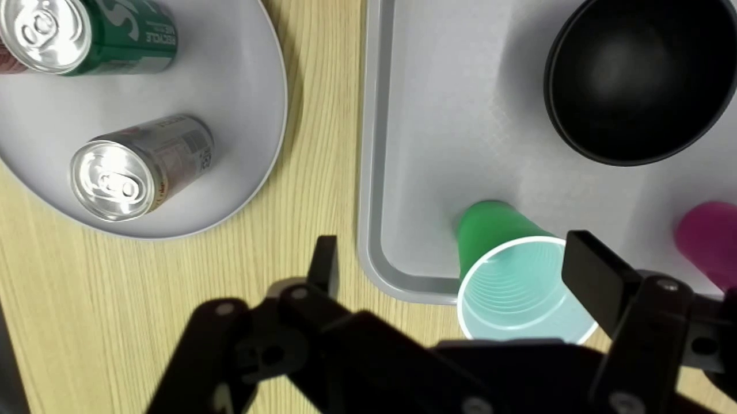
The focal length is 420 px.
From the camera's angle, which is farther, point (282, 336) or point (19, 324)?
point (19, 324)

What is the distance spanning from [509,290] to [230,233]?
0.25 metres

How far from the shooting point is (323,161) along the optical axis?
366mm

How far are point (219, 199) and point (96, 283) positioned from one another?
0.537 feet

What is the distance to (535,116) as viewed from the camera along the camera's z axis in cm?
34.4

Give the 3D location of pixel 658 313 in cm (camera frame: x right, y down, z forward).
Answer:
(6.4, 2.5, 9.4)

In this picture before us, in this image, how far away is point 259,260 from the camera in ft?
1.31

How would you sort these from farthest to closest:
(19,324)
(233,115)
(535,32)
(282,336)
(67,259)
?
(19,324) > (67,259) > (233,115) > (535,32) > (282,336)

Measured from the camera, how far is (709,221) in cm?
33.9

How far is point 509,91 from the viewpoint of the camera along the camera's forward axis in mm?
338

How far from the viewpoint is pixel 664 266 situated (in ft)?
1.25

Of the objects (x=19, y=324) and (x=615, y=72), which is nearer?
(x=615, y=72)

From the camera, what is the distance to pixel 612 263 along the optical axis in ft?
0.43

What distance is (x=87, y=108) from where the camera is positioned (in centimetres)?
35.4

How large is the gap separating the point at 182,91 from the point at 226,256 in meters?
0.15

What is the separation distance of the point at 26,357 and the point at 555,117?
56.1 centimetres

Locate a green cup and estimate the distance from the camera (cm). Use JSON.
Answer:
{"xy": [496, 230], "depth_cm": 28.7}

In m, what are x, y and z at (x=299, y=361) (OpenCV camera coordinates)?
(-0.018, 0.040, 0.105)
